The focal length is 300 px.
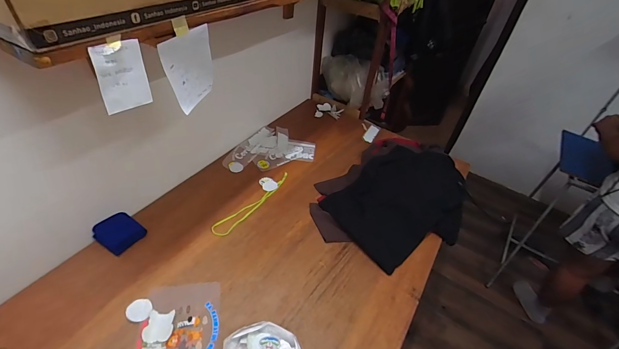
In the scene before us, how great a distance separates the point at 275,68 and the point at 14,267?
4.192 ft

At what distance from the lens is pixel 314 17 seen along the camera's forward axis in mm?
1429

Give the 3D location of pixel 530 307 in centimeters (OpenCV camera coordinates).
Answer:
(125.9, 75.8, 174.4)

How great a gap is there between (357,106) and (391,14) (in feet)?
1.46

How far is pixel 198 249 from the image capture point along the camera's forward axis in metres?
0.94

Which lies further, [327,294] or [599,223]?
[599,223]

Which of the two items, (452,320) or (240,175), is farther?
(452,320)

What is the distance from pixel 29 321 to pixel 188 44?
0.80 meters

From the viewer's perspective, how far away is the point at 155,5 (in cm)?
48.2

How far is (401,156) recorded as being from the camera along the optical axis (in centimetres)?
115.6

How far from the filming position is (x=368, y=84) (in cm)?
149.4

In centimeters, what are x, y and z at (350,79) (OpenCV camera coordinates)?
(20.2, -46.5, 147.8)

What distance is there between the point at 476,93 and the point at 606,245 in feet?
4.33

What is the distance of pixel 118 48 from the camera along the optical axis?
0.46 metres

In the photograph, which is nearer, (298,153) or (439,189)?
(439,189)

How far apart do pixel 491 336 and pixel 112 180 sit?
193.7cm

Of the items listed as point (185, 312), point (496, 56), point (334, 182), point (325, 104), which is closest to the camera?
point (185, 312)

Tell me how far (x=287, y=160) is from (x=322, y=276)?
1.784 ft

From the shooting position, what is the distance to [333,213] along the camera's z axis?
1112mm

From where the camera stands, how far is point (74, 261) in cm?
88.4

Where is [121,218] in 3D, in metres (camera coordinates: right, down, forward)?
(-0.604, 0.142, 0.968)

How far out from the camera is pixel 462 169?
4.457 ft

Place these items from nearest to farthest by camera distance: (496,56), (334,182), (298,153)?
(334,182) < (298,153) < (496,56)
